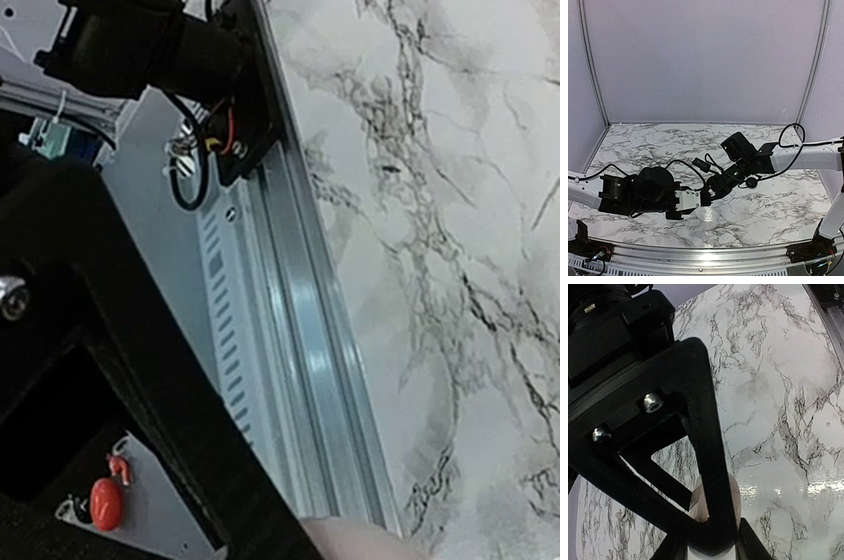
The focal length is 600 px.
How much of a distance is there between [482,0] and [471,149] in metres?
0.082

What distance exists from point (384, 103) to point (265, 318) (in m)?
0.145

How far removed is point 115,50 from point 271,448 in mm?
272

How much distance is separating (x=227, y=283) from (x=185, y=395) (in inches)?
13.06

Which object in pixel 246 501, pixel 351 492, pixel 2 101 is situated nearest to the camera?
pixel 246 501

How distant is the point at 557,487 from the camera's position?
191mm

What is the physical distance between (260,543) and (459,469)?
6.96 inches

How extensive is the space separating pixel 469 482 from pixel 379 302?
99 mm

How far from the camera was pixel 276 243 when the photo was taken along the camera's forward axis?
0.374m

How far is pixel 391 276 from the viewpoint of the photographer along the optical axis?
0.284m

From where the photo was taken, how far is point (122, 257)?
0.089 meters

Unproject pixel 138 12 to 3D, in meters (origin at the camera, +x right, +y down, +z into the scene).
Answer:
(-0.094, -0.175, 0.363)

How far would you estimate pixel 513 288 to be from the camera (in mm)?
226

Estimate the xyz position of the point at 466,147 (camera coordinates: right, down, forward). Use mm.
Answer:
(84, -61, 260)

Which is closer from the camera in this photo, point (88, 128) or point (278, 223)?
point (278, 223)

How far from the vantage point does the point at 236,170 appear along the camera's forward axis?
0.421m

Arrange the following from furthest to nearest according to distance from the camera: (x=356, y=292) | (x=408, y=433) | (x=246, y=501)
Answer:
1. (x=356, y=292)
2. (x=408, y=433)
3. (x=246, y=501)

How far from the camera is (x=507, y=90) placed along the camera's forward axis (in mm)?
246

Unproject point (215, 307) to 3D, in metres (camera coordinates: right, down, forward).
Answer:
(-0.045, 0.019, 0.422)

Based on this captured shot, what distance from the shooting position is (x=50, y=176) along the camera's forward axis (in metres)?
0.090

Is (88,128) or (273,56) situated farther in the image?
(88,128)

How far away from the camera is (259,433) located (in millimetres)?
350

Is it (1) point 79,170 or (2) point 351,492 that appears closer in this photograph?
(1) point 79,170
